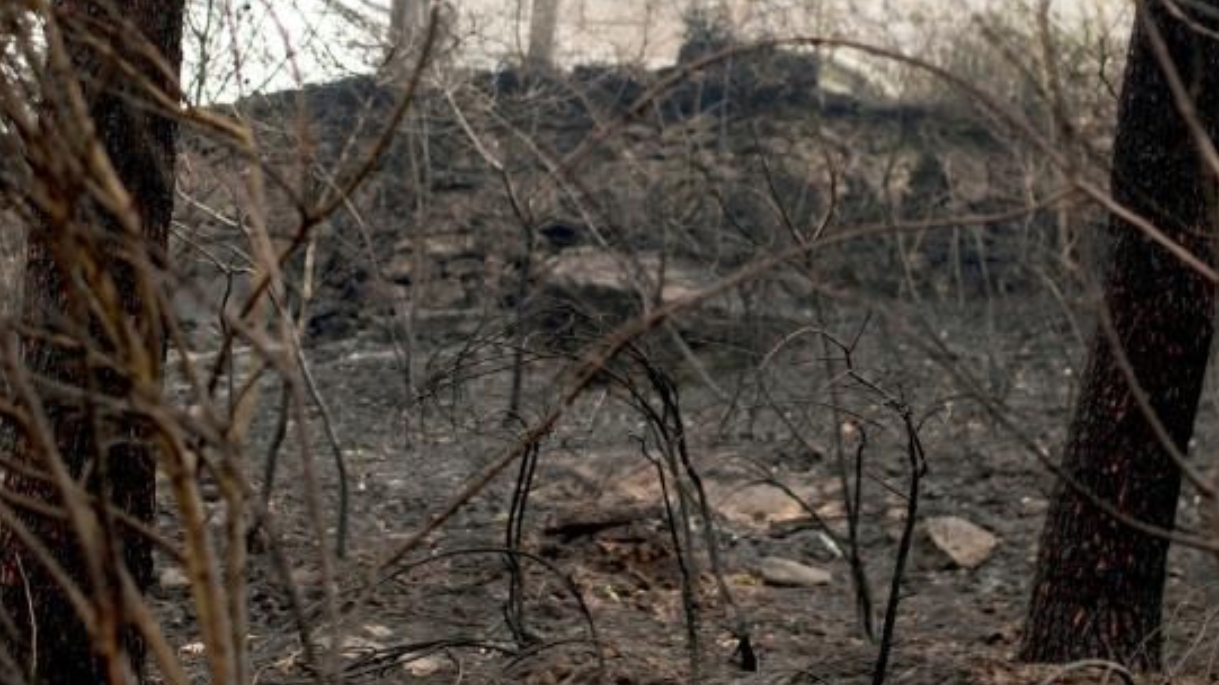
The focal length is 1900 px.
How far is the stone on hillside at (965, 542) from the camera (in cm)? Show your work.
Opposite edges: (923, 522), (991, 557)
Actual span: about 31.1 cm
Apparent span = sqrt((991 - 923)^2 + (557 - 522)^2) = 76 px
Depth = focal length * actual span / apparent span = 1900 * 31.1 / 76 = 777.5 cm
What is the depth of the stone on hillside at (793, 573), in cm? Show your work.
Opposite edges: (755, 569), (830, 578)
Actual span: about 28.4 cm
Apparent span = sqrt((830 - 755)^2 + (578 - 569)^2) = 76 px
Depth = focal length * actual span / apparent span = 1900 * 28.4 / 76 = 710.0 cm
